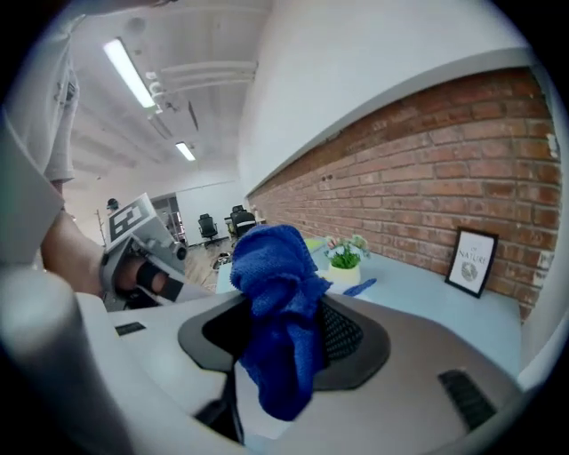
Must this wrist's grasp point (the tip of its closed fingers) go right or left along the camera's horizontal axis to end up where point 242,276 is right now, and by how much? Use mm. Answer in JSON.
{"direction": "left", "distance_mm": 20}

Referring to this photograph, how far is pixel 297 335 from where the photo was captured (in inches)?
2.85

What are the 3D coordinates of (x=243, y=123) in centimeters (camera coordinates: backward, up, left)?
(-232.2, 212.8, 85.8)

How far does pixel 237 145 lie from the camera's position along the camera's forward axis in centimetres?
353.3

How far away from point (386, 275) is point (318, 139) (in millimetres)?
805

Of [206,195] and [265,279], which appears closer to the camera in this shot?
[265,279]

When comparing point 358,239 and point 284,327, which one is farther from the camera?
point 358,239

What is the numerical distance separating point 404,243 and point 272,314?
0.68 metres

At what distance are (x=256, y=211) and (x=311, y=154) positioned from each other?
8.031 feet

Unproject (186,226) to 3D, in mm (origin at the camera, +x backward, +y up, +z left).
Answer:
(-4321, 19, 3628)

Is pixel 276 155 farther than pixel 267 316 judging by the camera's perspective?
Yes

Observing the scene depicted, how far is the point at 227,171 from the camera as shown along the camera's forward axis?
180.56 inches

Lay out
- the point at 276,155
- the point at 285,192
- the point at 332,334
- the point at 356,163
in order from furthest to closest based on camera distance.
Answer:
1. the point at 285,192
2. the point at 276,155
3. the point at 356,163
4. the point at 332,334

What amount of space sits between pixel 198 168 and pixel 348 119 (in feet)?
17.28

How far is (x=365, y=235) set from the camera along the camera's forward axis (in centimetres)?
68.7

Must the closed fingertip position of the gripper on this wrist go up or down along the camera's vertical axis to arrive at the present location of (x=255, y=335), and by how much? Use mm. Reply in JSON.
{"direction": "down", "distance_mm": 24}

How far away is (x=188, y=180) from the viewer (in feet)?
13.45

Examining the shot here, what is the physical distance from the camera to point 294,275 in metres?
0.08

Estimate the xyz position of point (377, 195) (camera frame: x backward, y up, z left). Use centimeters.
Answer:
(-56.9, 15.4, -44.9)

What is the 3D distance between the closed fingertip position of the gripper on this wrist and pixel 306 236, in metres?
1.27

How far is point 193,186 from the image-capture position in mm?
4213

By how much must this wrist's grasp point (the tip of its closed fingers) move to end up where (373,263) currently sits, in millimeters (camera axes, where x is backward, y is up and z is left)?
(-452, -122, -429)

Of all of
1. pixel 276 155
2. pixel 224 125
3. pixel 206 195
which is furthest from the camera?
pixel 206 195

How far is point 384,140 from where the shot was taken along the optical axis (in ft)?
1.48

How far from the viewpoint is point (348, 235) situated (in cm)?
81.7

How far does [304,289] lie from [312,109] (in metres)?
0.88

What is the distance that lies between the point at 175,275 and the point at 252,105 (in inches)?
93.36
